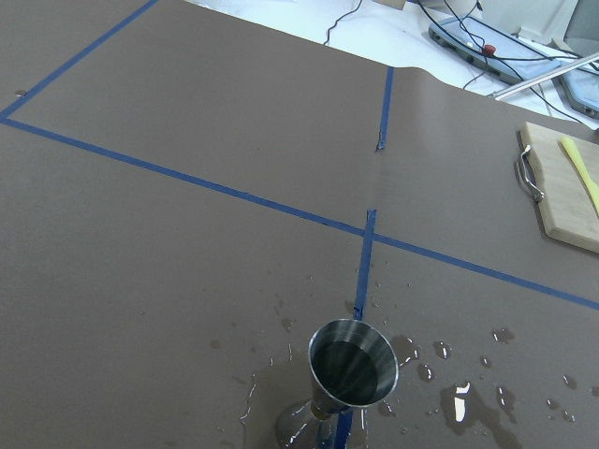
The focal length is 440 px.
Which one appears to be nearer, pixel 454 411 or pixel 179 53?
pixel 454 411

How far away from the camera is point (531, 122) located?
2.303 feet

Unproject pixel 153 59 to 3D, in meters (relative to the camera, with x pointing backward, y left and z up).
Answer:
(-0.585, 0.196, 0.225)

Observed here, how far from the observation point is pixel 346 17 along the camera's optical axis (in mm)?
1111

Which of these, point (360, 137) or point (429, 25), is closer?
point (360, 137)

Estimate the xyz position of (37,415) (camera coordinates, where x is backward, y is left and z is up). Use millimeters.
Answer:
(-275, 166, -120)

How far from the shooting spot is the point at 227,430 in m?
0.293

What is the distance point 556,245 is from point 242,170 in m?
0.371

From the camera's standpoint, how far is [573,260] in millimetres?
494

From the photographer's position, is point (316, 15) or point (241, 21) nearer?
point (241, 21)

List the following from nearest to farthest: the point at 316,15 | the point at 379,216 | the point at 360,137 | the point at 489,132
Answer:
the point at 379,216, the point at 360,137, the point at 489,132, the point at 316,15

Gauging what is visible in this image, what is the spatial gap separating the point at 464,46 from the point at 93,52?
0.866 metres

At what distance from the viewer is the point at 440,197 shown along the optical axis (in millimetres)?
519

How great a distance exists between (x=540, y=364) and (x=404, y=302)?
13.0 cm

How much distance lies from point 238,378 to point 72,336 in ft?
0.404

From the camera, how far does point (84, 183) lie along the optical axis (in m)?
0.413

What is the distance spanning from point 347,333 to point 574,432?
0.248m

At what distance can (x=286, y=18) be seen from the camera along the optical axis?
3.366 ft

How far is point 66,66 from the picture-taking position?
532 mm

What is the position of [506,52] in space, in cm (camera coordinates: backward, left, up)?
(-110.0, -52.4, 44.1)

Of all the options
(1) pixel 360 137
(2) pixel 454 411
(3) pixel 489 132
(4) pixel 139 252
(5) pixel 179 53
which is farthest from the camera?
(3) pixel 489 132

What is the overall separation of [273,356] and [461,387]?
15.6cm

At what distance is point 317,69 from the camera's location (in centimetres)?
66.5
